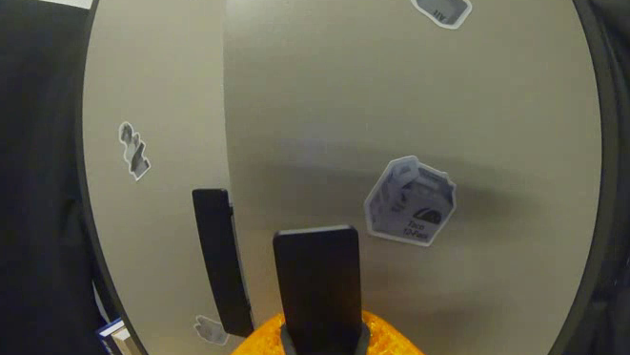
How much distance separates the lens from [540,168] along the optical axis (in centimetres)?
12.6

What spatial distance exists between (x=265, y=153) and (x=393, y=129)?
0.06 metres

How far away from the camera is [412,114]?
5.28 inches

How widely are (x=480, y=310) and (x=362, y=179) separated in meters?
0.11

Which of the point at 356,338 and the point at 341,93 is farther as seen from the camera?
the point at 341,93

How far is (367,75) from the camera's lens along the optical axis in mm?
135

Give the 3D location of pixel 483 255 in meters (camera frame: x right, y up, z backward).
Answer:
(0.089, -0.046, -0.139)

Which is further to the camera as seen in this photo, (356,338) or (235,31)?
(235,31)

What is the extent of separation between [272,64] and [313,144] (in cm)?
5.1

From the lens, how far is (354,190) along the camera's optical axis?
0.478ft

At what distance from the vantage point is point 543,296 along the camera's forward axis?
0.14 metres

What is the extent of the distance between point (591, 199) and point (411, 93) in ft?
0.42

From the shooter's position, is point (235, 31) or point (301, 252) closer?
point (301, 252)

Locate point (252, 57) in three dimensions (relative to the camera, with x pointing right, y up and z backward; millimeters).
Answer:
(-33, 69, -144)

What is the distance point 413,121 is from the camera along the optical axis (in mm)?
135

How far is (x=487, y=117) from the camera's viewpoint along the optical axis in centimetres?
12.7

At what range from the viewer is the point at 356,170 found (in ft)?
0.47

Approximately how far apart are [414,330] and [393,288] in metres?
0.04

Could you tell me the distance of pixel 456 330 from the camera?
150mm

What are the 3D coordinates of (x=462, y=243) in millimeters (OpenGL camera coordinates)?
(75, -38, -140)

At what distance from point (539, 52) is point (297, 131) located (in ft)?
0.45
